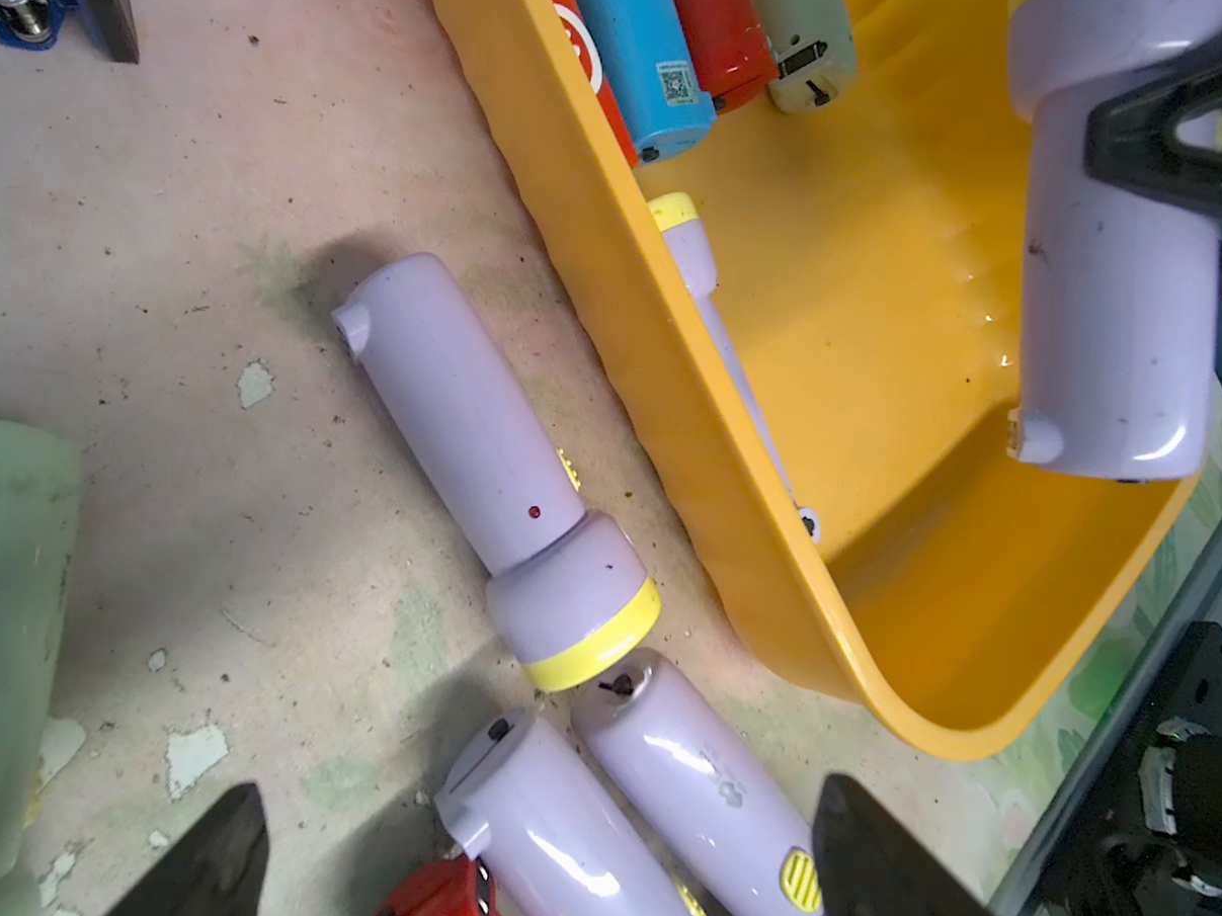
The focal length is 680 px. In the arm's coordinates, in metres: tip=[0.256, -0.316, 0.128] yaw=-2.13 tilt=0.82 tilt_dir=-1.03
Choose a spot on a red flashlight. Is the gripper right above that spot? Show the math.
Red flashlight: at (714, 1)
Where the gripper would land: (366, 682)
Offset right in the picture ≈ 0.103 m
Offset up in the picture ≈ 0.218 m
Picture right, in the arm's axes = (cos(yaw), sin(yaw)) = (cos(-2.13), sin(-2.13)) = (-0.531, -0.848)
Picture up, in the arm's axes = (-sin(yaw), cos(yaw)) = (0.848, -0.531)
Move = offset right × picture right + offset up × picture up = 0.103 × (-0.531, -0.848) + 0.218 × (0.848, -0.531) = (0.130, -0.203) m
Target = tip + move = (0.256, -0.316) + (0.130, -0.203) = (0.386, -0.519) m
Distance to move = √(0.130² + (-0.203)²) = 0.241 m
Lined up (within 0.02 m)? 0.241 ≥ 0.02, so no
